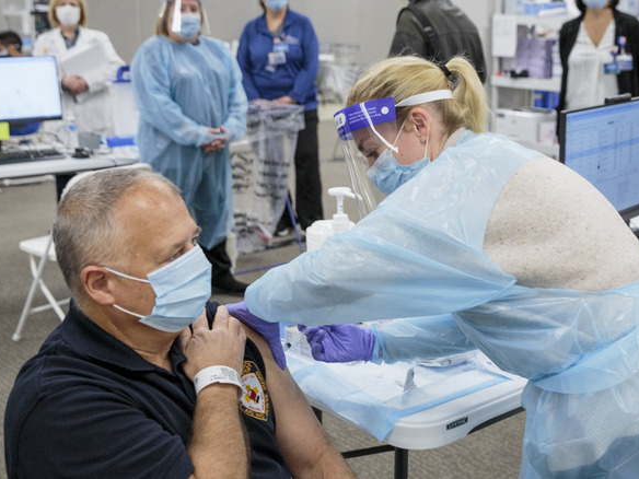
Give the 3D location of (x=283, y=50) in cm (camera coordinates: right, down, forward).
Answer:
(-20, -104, 456)

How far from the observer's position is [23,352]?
342cm

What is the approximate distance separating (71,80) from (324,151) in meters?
3.26

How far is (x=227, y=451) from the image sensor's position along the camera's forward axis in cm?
122

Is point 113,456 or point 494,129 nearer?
point 113,456

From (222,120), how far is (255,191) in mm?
614

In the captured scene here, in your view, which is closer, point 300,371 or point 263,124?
point 300,371

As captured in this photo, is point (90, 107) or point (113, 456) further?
point (90, 107)

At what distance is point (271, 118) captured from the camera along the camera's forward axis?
427cm

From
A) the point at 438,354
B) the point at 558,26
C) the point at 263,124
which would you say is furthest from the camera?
the point at 558,26

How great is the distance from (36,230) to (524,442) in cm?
462

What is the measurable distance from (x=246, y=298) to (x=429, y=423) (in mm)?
369

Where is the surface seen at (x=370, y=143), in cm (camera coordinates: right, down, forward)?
(9, -17, 145)

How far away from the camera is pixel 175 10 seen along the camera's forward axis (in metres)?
3.59

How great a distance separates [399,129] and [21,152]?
2.78 meters

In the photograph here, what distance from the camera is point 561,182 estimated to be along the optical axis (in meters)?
1.26

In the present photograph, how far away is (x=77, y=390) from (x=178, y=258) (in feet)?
0.87

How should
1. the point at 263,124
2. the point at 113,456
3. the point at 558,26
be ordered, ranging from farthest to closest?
the point at 558,26 → the point at 263,124 → the point at 113,456

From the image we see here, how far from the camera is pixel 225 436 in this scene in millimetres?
1234

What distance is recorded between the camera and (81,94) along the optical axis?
481 cm

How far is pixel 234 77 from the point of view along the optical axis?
151 inches

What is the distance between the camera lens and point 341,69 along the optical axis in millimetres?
7603

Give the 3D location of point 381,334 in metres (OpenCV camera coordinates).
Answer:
(0.12, 0.18, 1.56)
